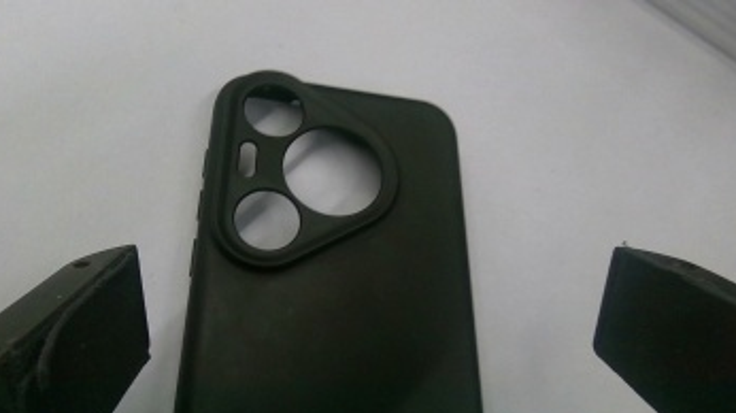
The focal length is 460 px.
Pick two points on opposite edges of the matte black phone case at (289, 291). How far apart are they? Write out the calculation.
Physical size ≈ 7.6 cm
Endpoints: (192, 291), (469, 291)
Size in pixels = 469 - 192 = 277 px
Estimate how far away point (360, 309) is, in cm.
12.2
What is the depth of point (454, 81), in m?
0.171
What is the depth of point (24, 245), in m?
0.122
